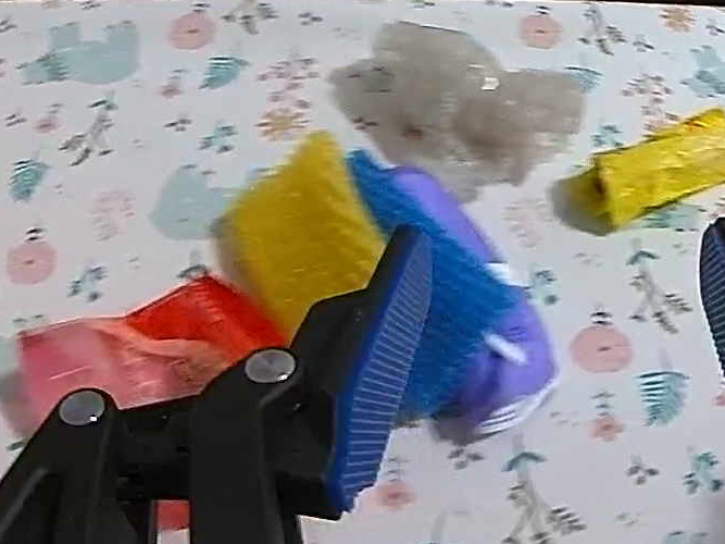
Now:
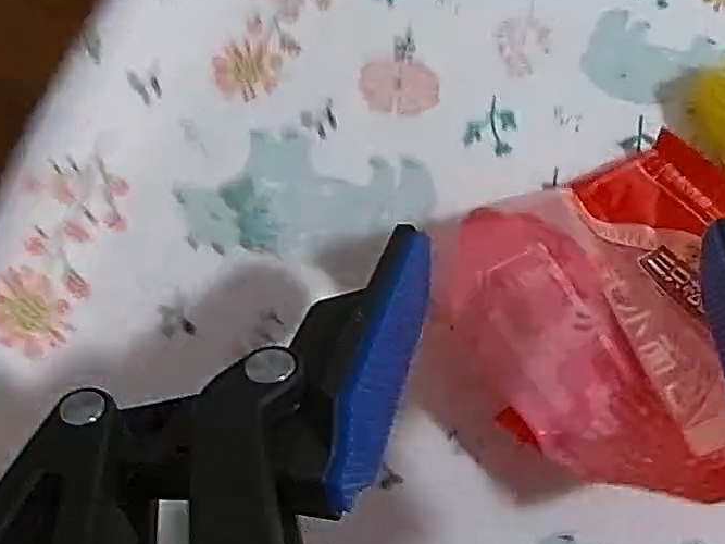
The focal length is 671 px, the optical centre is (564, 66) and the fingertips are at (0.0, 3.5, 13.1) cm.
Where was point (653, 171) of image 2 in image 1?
[187, 297]
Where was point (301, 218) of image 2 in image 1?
out of view
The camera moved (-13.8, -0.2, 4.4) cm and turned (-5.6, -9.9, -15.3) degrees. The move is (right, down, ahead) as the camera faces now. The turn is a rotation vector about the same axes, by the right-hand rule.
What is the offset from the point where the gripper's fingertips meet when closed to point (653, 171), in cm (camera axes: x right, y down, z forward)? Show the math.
In image 1: (187, 297)
Lens distortion: too large to triangulate
Depth by eye ≈ 18.7 cm
Right of the camera = (x - centre x) · depth / focal length = (653 - 564) · 18.7 / 671 = 2.5 cm
Down from the camera = (y - centre y) · depth / focal length = (171 - 66) · 18.7 / 671 = 2.9 cm
From the fingertips = (right, down, depth) - fingertips = (2.5, 2.9, 18.7) - (0.0, 3.5, 13.1) = (2.5, -0.6, 5.6) cm
Between the fingers? no
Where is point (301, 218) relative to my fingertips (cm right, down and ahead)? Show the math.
In image 1: out of view, so can't triangulate
Depth by eye ≈ 15.5 cm
Right of the camera ≈ -6.6 cm
Down from the camera ≈ 3.8 cm
From the fingertips = (right, down, depth) - fingertips = (-6.6, 3.8, 15.5) - (0.0, 3.5, 13.1) = (-6.6, 0.3, 2.4) cm
Between the fingers? no
